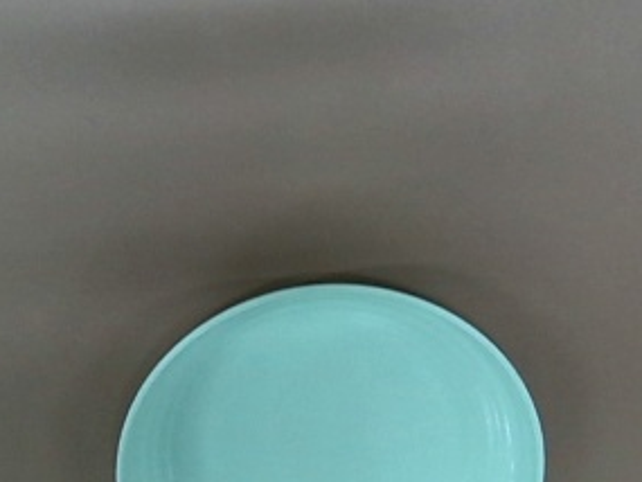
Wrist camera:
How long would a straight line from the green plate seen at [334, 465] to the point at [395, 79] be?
187 millimeters
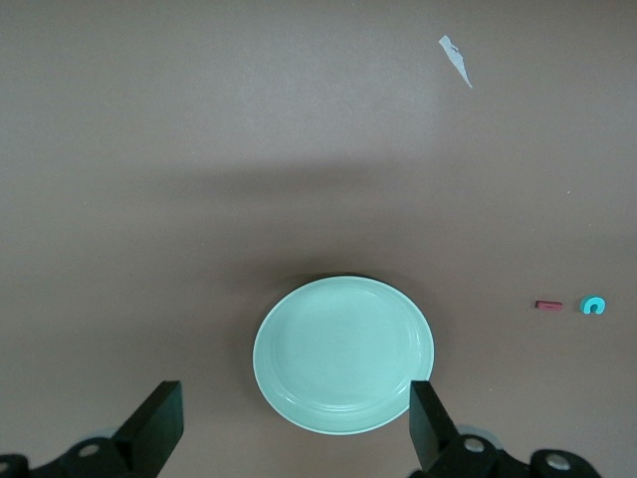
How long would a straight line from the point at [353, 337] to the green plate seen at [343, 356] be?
26 millimeters
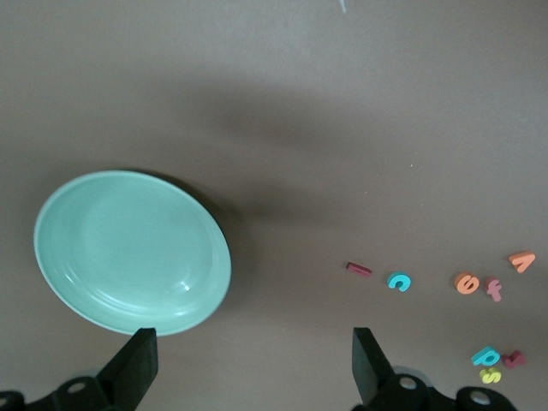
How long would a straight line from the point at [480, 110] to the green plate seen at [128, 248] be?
381 millimeters
